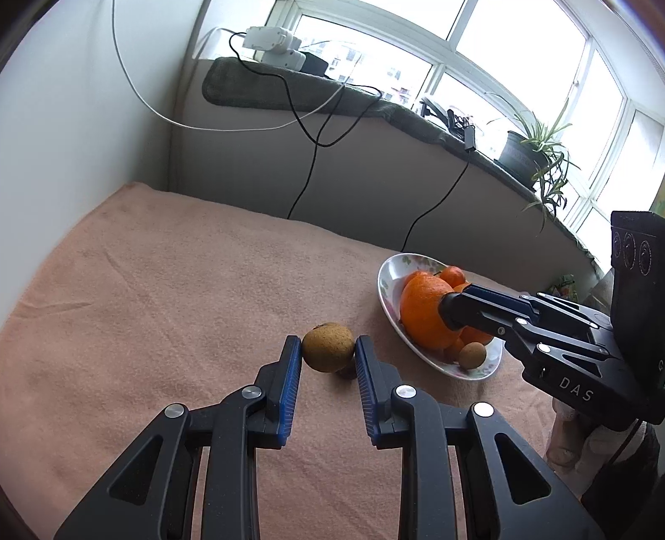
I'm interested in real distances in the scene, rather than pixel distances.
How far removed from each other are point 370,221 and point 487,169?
0.907 ft

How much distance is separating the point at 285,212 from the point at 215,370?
14.06 inches

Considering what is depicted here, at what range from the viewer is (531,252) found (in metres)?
0.592

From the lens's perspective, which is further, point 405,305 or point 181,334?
point 405,305

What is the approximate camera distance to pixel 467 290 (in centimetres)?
16.7

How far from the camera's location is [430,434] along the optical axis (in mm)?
56

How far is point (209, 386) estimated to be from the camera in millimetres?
155

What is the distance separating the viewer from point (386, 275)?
0.914 ft

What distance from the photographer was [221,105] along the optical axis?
339mm

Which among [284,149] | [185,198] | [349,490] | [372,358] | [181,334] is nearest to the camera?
[372,358]

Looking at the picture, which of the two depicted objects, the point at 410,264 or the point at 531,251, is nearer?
the point at 410,264

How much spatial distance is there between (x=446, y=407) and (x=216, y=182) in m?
0.489

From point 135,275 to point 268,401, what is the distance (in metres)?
0.203

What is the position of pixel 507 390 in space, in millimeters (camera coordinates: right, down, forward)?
(221, 149, 243)

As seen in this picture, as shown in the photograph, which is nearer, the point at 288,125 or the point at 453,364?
the point at 453,364

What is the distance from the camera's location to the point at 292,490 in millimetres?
118

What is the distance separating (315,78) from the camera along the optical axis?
33.1cm

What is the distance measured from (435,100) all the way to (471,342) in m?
0.738

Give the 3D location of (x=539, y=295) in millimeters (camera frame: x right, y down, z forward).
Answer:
(162, 19, 154)

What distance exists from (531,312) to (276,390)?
165 millimetres

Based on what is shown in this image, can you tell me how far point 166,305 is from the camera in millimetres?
185

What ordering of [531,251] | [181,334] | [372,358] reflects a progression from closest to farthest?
[372,358] < [181,334] < [531,251]

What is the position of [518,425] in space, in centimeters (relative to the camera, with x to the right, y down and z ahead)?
(22.1, 18.2, 20.4)
